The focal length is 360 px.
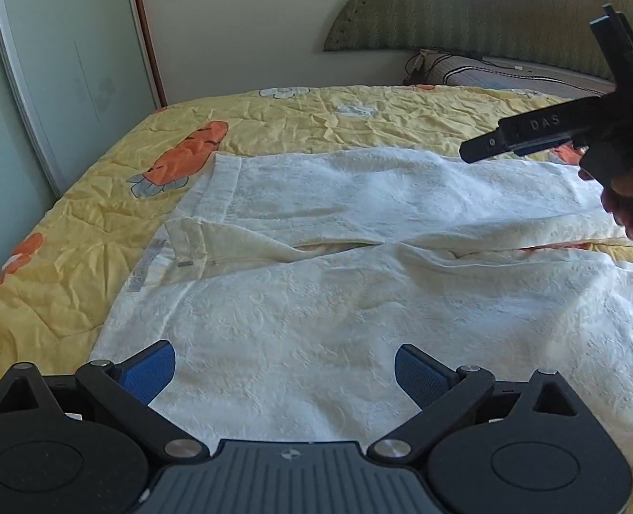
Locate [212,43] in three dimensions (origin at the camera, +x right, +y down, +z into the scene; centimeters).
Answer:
(-41.4, -89.4, 124.9)

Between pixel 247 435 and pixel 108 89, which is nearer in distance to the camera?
pixel 247 435

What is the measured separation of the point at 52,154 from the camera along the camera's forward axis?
73.3 centimetres

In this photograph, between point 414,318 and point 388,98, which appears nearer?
point 414,318

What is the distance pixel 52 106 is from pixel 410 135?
91.4 cm

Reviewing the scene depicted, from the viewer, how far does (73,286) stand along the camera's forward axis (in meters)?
0.277

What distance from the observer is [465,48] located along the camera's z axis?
3.950 ft

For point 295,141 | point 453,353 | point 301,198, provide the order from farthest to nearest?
point 295,141 → point 301,198 → point 453,353

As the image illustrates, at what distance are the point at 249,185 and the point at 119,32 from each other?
1.197m

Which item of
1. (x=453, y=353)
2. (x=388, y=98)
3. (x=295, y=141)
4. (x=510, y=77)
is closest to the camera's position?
(x=453, y=353)

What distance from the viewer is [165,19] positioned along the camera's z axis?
1156 mm

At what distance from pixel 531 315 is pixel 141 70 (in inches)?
60.89

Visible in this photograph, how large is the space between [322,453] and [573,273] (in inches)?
11.05

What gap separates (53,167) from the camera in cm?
74.5

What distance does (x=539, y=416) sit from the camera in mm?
64

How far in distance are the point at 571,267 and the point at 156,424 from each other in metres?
0.308

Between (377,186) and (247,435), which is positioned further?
(377,186)

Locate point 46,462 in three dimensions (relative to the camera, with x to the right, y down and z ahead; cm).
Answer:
(-4.9, 3.8, 4.3)

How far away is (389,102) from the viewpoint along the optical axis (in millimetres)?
600

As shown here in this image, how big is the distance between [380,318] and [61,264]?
0.310 m

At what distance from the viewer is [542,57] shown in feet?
3.862

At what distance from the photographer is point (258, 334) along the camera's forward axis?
0.218m

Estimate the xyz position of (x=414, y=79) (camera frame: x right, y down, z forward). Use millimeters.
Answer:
(376, -657, 1180)
